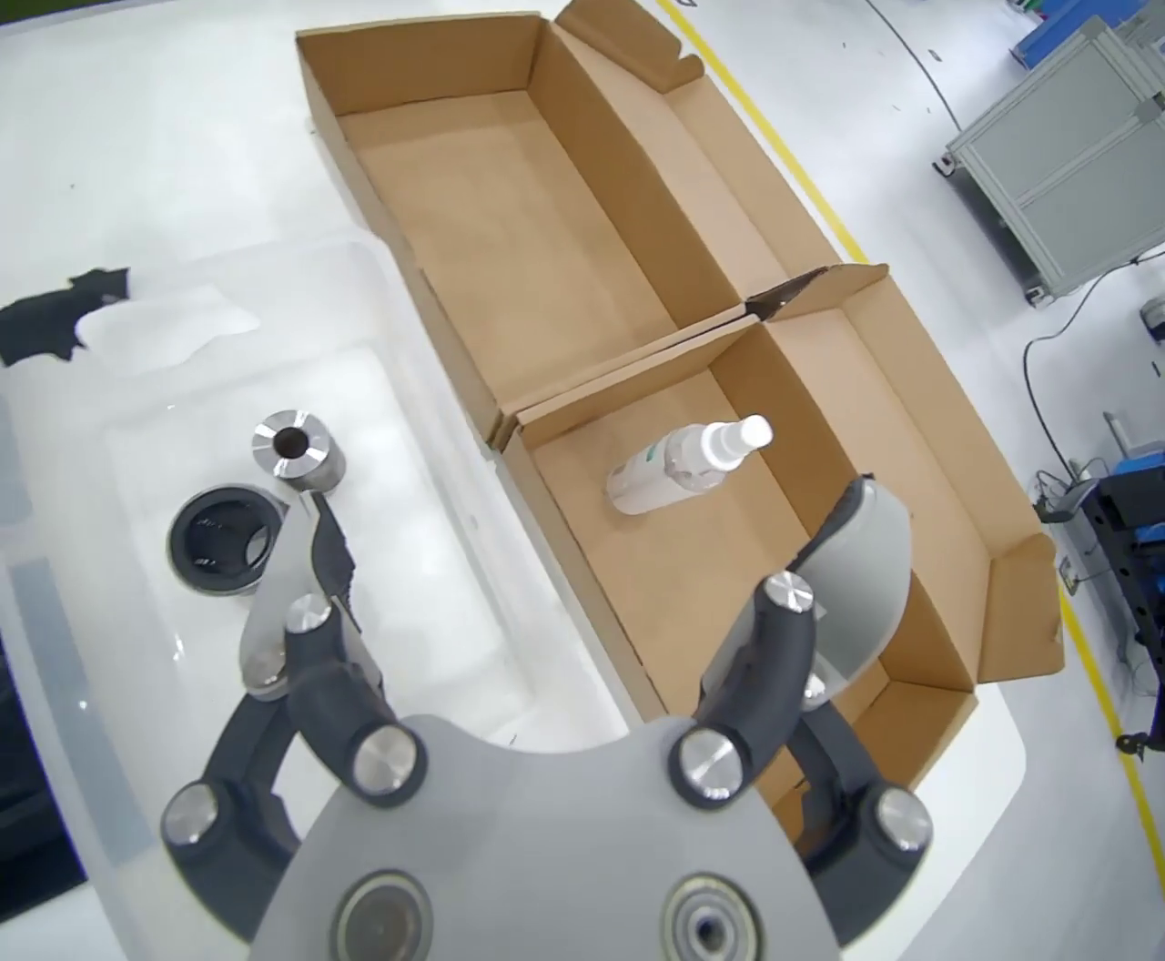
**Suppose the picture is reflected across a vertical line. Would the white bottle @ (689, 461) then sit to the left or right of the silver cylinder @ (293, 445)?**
left

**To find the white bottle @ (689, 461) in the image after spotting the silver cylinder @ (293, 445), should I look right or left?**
right

